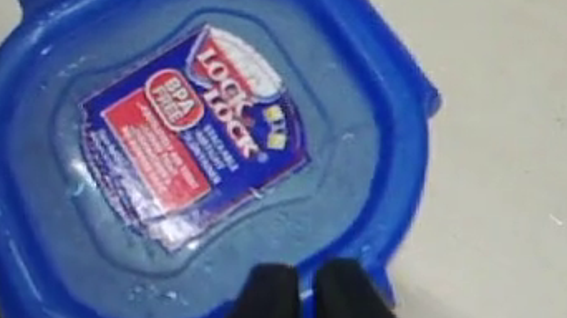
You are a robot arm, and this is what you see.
1. I'd like to know the width of the sticker at (186, 139).
About 3.6 cm
